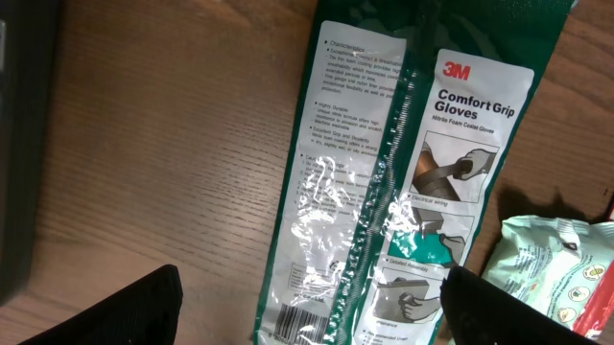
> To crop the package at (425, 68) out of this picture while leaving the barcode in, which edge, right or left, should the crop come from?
right
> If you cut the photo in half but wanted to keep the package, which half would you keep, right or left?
right
